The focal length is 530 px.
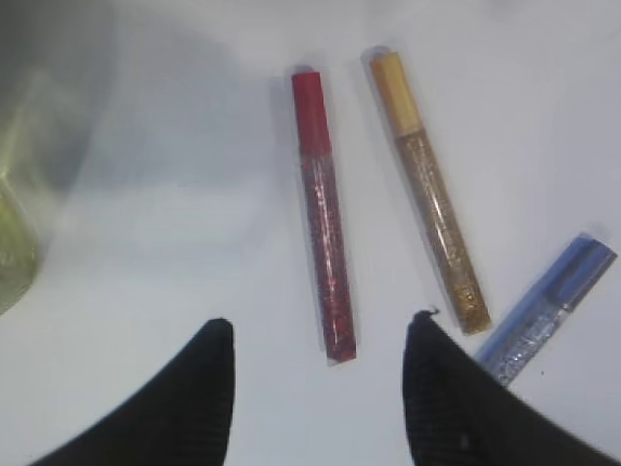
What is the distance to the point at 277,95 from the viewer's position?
8.58 inches

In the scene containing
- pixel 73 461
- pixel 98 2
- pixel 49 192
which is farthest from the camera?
pixel 49 192

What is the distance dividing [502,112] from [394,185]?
5.4cm

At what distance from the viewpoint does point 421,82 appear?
0.218m

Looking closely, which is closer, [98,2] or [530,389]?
[98,2]

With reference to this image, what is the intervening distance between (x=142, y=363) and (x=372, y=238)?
0.122m

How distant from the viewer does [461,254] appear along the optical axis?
0.751 feet

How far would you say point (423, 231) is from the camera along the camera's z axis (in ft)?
0.777

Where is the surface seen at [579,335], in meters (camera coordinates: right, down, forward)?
(0.126, 0.048, 0.254)

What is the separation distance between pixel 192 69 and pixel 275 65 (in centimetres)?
3.4

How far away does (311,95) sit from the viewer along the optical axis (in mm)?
210

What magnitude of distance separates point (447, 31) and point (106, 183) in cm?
15.5

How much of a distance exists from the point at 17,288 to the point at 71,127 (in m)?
0.069

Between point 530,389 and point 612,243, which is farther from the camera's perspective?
point 530,389

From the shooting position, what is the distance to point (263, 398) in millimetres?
258

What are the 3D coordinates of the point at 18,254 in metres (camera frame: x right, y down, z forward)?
(-0.121, 0.009, 0.223)

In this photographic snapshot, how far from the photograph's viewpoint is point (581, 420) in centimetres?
26.8

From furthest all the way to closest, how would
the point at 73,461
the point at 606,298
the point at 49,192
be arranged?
the point at 606,298, the point at 49,192, the point at 73,461

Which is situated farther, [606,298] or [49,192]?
[606,298]

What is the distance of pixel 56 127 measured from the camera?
219 mm

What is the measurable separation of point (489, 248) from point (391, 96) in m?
0.083

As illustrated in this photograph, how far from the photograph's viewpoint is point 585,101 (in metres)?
0.223

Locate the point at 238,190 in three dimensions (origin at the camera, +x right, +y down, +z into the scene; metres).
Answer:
(-0.031, -0.018, 0.229)
